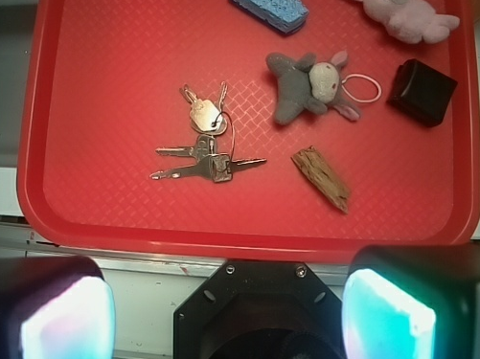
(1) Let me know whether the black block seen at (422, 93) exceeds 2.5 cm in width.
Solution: yes
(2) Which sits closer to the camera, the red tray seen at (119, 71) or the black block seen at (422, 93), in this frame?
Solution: the black block
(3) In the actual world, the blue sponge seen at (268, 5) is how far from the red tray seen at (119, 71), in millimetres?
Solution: 153 mm
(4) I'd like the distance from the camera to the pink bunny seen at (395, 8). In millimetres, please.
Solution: 264 mm
